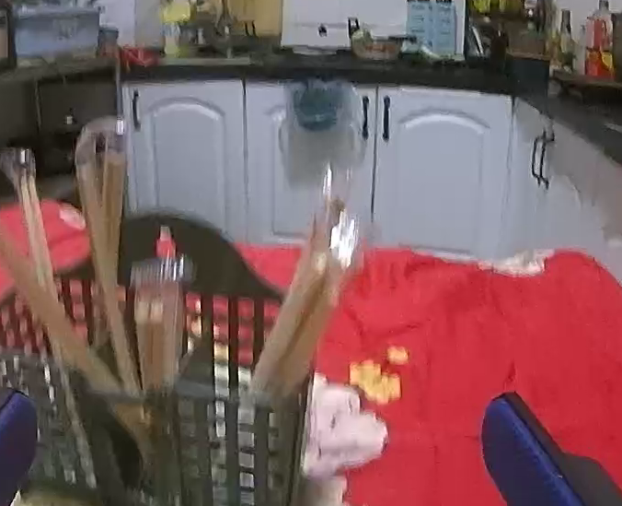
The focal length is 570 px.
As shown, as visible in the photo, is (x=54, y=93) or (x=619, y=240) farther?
(x=54, y=93)

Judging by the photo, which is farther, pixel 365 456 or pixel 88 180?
pixel 365 456

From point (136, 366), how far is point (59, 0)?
1.727m

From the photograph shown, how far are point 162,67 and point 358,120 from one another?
25.92 inches

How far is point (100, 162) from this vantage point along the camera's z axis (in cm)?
28.0

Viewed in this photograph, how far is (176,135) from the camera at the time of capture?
5.883 ft

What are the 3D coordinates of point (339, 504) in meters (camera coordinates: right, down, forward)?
(0.019, 0.145, 0.306)

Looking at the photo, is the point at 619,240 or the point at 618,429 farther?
the point at 619,240

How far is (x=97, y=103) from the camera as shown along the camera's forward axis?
5.814 feet

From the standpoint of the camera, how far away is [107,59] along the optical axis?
1625mm

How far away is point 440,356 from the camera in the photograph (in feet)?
1.461

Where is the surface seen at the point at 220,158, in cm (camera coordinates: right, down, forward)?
(-29.1, -30.3, 179.5)

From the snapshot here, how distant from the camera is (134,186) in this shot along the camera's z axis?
1889 millimetres

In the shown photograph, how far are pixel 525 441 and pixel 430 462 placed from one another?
0.261 m

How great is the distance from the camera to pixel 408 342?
18.35 inches

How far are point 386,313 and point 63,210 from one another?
49.3 centimetres

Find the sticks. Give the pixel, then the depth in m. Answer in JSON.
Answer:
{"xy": [109, 280], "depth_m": 0.290}

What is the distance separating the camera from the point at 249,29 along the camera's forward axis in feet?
6.974
